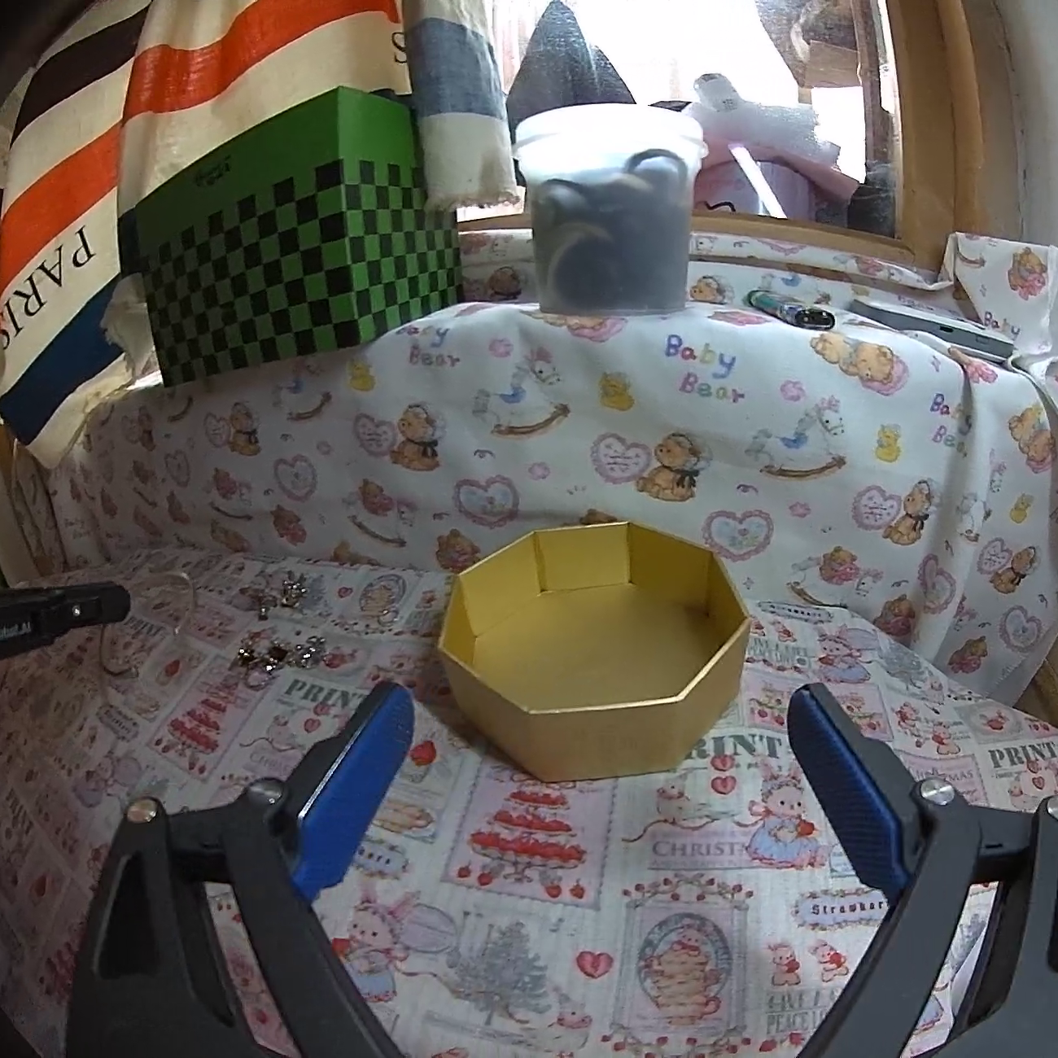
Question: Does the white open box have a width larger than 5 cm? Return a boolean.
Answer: I'd need a view that shows the white open box, and this one doesn't.

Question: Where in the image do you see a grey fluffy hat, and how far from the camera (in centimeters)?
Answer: I can't see the grey fluffy hat here.

Question: Locate the yellow octagonal box and estimate the distance from the camera (centimeters).
Answer: [598, 644], 23.2 cm

